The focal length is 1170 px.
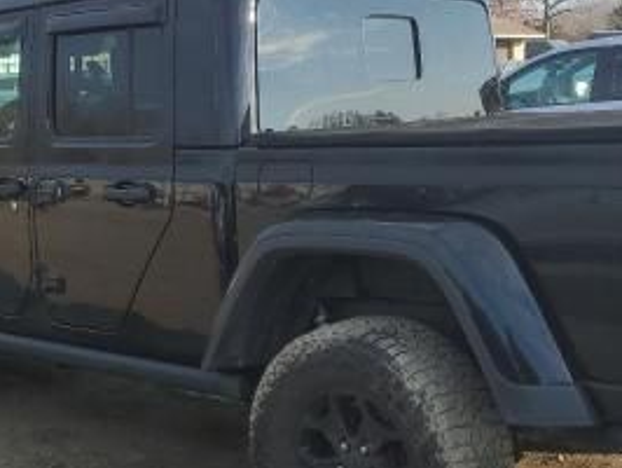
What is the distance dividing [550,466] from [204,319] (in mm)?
1561

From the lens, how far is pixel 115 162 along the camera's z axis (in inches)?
169

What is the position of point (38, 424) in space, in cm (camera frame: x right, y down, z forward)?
(-125, 88, 538)

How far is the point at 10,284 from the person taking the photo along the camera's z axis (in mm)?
4831

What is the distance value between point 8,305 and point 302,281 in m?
1.64

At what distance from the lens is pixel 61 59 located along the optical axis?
15.0ft

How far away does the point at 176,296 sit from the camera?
4.11m

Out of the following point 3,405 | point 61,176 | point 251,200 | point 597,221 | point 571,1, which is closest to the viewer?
point 597,221

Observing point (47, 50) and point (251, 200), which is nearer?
point (251, 200)

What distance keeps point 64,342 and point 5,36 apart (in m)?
1.28

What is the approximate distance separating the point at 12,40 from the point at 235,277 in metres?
1.71

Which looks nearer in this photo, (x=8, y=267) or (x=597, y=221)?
(x=597, y=221)

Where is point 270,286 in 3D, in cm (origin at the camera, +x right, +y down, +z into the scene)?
(-13, 17, 374)

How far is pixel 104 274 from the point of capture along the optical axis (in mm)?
4368

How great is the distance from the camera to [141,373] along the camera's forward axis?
13.8ft

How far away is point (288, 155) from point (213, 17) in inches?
24.2

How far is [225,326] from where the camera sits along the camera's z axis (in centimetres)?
376

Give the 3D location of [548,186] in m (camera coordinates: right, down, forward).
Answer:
(0.62, -0.13, 3.09)

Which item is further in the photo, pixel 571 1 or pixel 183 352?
pixel 571 1

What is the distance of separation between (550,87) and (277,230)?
6135 mm

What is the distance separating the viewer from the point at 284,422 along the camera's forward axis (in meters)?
3.58

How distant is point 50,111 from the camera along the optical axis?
182 inches

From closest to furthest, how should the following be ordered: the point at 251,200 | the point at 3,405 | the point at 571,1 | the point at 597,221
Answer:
the point at 597,221 < the point at 251,200 < the point at 3,405 < the point at 571,1
